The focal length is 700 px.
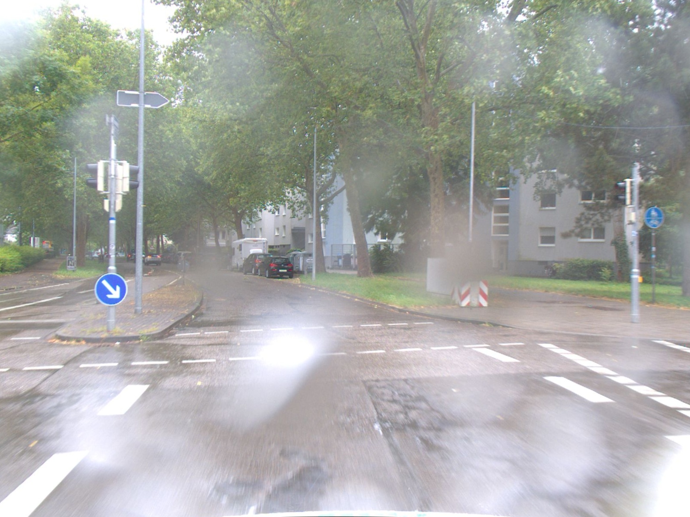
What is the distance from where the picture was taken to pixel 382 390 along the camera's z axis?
26.1ft

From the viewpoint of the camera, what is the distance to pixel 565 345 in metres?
12.3

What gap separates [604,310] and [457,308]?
152 inches

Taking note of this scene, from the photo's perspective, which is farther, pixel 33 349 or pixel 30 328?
pixel 30 328

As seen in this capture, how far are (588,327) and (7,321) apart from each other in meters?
11.8

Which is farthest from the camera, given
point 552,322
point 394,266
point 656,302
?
point 394,266

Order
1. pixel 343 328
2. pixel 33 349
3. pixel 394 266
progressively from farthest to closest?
1. pixel 394 266
2. pixel 343 328
3. pixel 33 349

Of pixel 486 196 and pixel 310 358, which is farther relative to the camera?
pixel 486 196

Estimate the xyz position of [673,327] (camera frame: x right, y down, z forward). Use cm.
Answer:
(707, 141, 1508)

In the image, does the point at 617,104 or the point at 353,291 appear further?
the point at 353,291

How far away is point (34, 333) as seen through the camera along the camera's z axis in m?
13.4

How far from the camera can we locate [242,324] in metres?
13.9

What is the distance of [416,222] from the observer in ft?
154

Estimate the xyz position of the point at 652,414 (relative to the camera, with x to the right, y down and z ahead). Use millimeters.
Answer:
(2958, 1430, 6737)

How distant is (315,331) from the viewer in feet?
46.7

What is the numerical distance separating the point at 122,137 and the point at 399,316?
153ft

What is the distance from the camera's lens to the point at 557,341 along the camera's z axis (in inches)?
504

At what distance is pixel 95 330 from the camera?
13.4 m

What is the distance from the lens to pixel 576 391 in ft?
25.6

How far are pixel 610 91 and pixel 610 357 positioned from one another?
12.6 metres

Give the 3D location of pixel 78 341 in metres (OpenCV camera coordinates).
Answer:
(-5.01, 1.48, 13.03)

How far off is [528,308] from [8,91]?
1884 cm

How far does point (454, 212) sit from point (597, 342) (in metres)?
34.8
